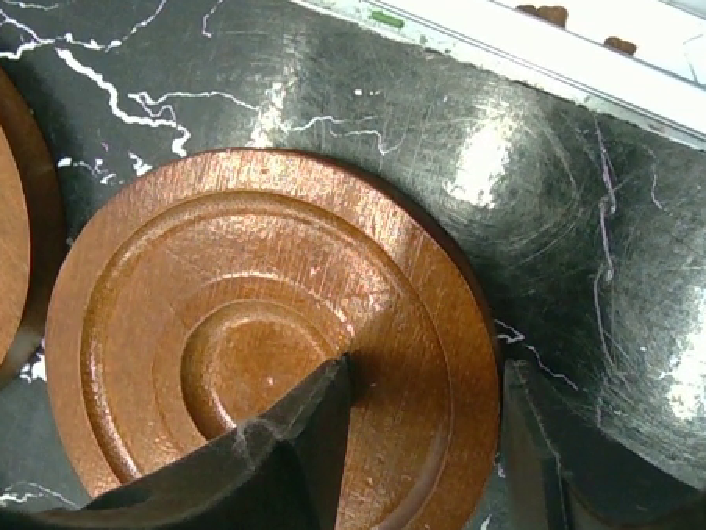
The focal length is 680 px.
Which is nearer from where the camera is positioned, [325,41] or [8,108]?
[325,41]

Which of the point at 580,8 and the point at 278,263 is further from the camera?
the point at 580,8

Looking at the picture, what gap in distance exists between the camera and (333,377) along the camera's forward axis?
5.06 inches

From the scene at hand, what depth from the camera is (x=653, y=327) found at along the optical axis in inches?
5.39

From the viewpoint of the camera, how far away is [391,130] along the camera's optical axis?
0.149 m

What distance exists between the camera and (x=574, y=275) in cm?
14.1

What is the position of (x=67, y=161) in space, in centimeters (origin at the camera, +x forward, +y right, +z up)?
(17.5, -6.7, 2.4)

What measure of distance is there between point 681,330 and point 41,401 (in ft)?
0.528

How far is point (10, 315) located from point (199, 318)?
50mm

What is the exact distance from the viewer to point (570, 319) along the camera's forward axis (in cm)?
14.2

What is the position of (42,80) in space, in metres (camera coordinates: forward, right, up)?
(0.173, -0.072, 0.043)

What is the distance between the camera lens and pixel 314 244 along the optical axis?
147 mm

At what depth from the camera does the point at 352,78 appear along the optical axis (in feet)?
0.491

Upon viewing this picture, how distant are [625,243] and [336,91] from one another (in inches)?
2.77

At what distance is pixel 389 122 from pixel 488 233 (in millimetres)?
32

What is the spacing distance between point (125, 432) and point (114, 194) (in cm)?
5.7

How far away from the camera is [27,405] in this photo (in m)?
0.191

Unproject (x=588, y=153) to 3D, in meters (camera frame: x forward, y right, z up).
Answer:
(0.136, 0.049, 0.023)

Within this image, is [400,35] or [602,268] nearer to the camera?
[602,268]

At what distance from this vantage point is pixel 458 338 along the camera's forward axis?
0.139 m

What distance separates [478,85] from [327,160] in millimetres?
35
